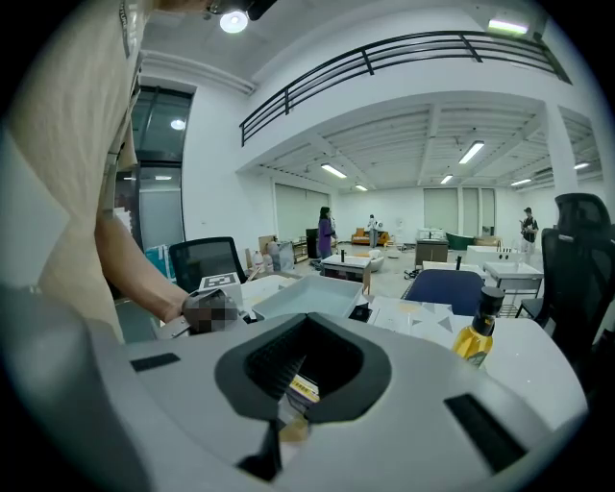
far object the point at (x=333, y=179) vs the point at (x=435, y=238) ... The point at (x=333, y=179)
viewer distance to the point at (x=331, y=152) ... 2.59 meters
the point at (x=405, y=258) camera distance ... 3.75 meters
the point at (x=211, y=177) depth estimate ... 2.59 meters
